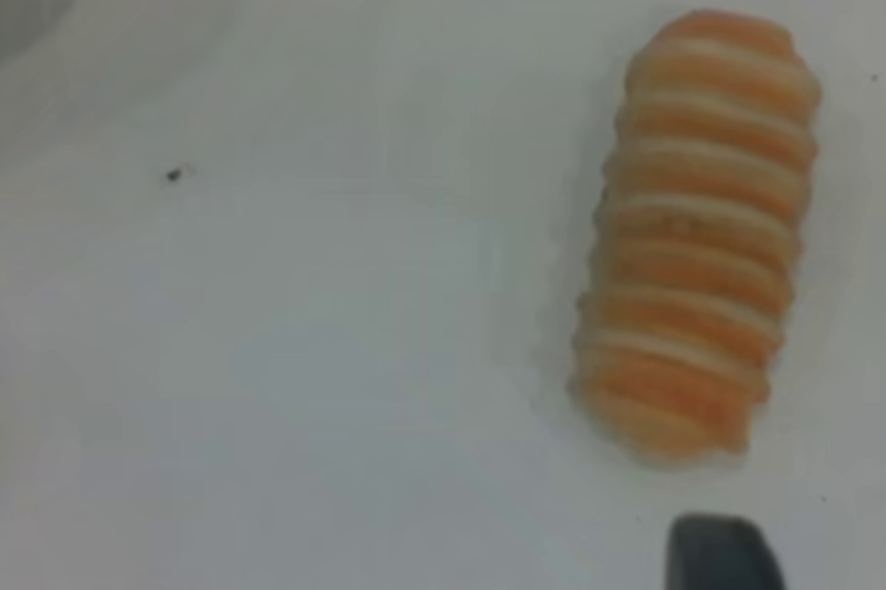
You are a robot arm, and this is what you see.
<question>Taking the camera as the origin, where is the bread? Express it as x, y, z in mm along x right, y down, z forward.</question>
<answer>(76, -7, 420)</answer>
